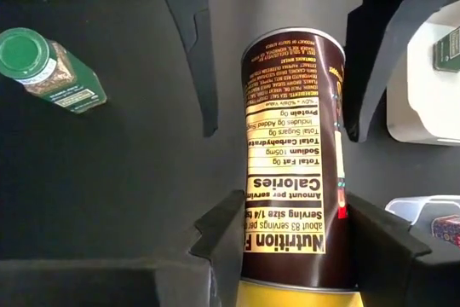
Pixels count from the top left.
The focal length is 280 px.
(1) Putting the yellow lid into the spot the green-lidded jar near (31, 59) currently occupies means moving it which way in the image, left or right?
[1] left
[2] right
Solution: [1]
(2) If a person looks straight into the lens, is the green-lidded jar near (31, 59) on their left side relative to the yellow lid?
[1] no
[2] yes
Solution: [1]
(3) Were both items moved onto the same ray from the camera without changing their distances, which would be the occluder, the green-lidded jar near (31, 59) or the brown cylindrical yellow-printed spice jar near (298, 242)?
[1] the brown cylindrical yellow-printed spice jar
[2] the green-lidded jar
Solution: [1]
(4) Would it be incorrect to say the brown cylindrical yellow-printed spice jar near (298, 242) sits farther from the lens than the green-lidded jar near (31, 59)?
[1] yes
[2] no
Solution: [1]
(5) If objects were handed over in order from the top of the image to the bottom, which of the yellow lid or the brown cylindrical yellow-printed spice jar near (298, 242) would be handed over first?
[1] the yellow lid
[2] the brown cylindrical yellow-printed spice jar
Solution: [2]
